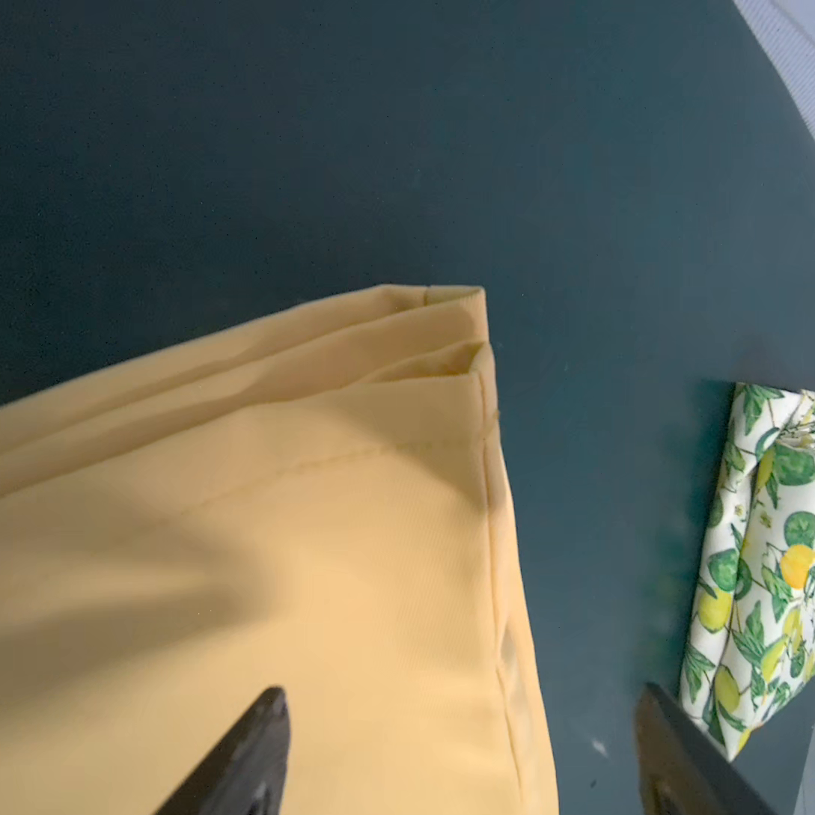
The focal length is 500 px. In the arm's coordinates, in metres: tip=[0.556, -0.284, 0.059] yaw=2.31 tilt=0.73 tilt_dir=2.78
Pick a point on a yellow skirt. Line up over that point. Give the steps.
Yellow skirt: at (36, 596)
Going straight down, the gripper lands at: (350, 630)
Error right in the picture: about -0.058 m
Error up in the picture: about 0.026 m
Picture right, in the arm's axes = (cos(yaw), sin(yaw)) = (cos(2.31), sin(2.31)) = (-0.674, 0.739)
Picture up, in the arm's axes = (-sin(yaw), cos(yaw)) = (-0.739, -0.674)
Move = error right * picture right + error up * picture up = -0.058 * (-0.674, 0.739) + 0.026 * (-0.739, -0.674) = (0.020, -0.060) m
New position = tip + move = (0.556, -0.284) + (0.020, -0.060) = (0.576, -0.344) m
Distance to move = sqrt(0.020^2 + (-0.060)^2) = 0.063 m
Lined up before moving (within 0.02 m)? 0.063 >= 0.02, so no
